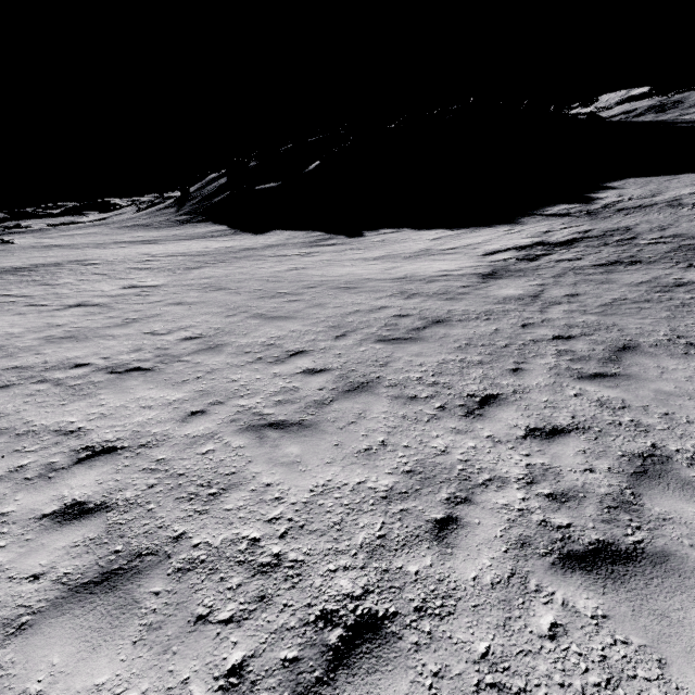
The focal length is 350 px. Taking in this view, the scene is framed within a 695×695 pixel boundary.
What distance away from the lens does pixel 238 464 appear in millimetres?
4500

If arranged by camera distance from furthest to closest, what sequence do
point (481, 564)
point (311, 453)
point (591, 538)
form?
point (311, 453) > point (591, 538) > point (481, 564)

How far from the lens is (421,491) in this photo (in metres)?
4.00

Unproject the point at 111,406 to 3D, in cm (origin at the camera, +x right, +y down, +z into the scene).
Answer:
(-406, 102, 597)

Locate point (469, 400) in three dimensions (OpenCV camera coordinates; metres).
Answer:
(2.06, 0.89, 5.86)

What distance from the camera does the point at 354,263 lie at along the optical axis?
19219 mm

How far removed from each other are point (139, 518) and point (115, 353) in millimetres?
5954

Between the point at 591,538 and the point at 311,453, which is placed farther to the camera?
the point at 311,453

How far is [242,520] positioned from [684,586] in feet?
13.2

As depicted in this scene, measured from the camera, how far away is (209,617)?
109 inches

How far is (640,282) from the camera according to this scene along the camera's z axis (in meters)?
11.9

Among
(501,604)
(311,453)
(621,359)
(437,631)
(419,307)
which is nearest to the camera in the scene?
(437,631)

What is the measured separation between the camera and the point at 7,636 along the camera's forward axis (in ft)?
8.75

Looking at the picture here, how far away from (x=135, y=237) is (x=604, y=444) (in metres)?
50.7

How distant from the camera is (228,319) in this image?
10555 millimetres

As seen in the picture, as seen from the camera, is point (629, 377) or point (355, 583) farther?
point (629, 377)

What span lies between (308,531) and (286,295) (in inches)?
409

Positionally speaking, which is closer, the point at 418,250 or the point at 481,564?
the point at 481,564

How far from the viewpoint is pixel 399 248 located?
22625 millimetres

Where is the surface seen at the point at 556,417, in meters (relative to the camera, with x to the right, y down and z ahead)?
(3.19, 1.07, 5.30)

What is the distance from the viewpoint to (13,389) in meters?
6.79

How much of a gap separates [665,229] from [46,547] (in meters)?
25.6

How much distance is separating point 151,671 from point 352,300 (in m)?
10.5
